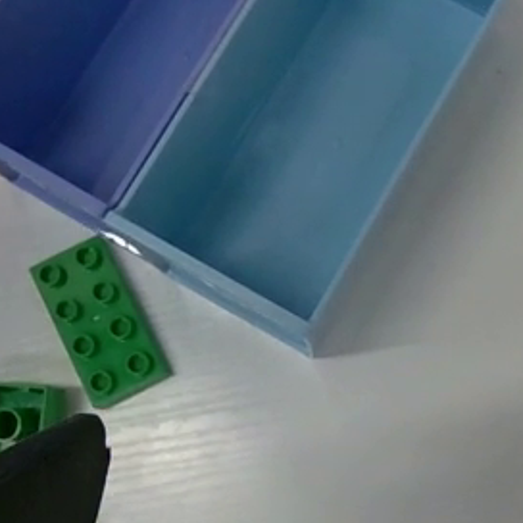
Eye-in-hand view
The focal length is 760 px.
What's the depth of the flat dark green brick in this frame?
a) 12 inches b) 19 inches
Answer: a) 12 inches
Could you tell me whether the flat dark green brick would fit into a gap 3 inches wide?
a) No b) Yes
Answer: b) Yes
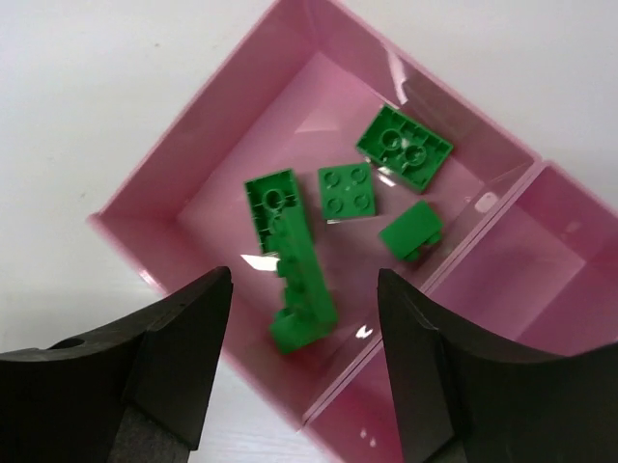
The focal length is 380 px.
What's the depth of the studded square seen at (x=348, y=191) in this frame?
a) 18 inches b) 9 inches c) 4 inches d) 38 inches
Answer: b) 9 inches
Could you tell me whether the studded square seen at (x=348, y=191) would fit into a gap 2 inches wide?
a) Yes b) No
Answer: a) Yes
